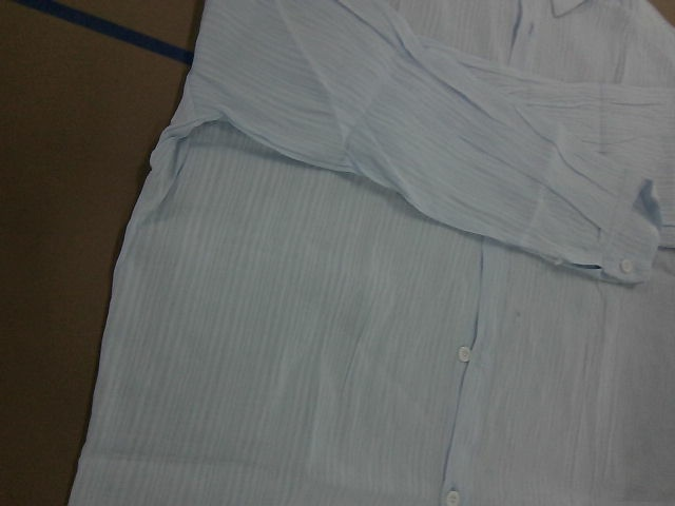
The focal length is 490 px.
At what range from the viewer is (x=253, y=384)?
0.336m

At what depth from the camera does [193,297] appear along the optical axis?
1.076 ft

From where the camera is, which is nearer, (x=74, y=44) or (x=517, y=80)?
(x=74, y=44)

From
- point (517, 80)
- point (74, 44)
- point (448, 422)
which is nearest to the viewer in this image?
point (74, 44)

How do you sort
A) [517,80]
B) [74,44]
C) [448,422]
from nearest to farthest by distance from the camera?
[74,44], [448,422], [517,80]

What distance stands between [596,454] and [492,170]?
0.871 feet

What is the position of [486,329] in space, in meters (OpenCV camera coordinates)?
(0.122, 0.060, 0.402)

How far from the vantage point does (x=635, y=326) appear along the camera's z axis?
45.6 centimetres

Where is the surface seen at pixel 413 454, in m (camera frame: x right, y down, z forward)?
(0.058, 0.151, 0.372)

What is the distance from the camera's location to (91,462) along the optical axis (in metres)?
0.299

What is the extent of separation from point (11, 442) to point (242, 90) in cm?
26.7

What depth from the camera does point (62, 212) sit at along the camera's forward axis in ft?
1.006

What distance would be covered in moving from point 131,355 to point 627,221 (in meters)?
0.439

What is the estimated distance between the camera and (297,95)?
0.364 meters

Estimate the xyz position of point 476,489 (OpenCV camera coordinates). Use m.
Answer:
(0.109, 0.184, 0.386)

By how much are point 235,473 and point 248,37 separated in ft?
1.002

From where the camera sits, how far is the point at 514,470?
0.399m

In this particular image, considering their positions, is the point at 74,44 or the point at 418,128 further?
the point at 418,128

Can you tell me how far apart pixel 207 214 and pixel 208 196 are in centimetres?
1.2

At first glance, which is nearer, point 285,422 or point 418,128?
point 285,422

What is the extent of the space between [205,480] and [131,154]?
0.219m

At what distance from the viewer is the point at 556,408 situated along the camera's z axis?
1.373ft

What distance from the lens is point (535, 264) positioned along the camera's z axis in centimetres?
42.4
